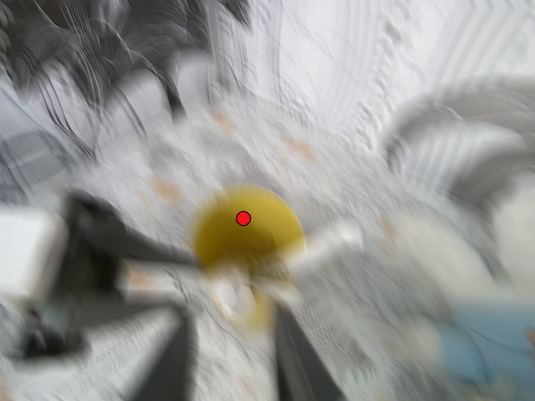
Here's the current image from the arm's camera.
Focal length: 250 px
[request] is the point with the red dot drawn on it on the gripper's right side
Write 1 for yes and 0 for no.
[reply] 1
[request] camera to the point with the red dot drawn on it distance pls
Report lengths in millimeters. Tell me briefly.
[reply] About 322 mm.
